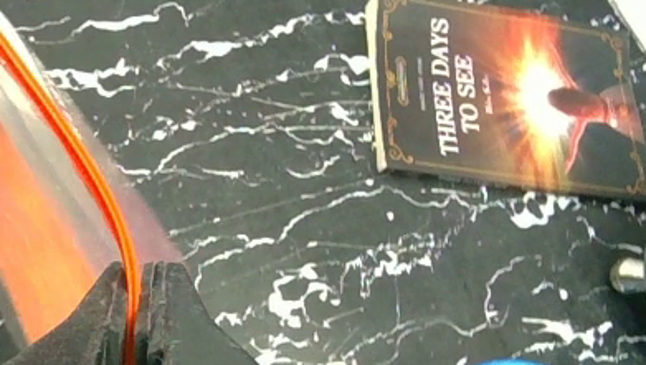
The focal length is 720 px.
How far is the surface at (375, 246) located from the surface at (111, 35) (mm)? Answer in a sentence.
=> Measured point to point, the surface at (375, 246) and the surface at (111, 35) are 230 mm apart.
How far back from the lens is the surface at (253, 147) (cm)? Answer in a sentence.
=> The surface at (253, 147) is at a depth of 48.1 cm.
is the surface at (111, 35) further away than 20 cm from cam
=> Yes.
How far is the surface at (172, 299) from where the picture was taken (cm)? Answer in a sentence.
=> Relative to the camera, the surface at (172, 299) sits at a depth of 11.3 cm.
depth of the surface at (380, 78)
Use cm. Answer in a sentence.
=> From the lens, the surface at (380, 78) is about 53.1 cm away.
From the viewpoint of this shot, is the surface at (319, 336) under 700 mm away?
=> Yes.
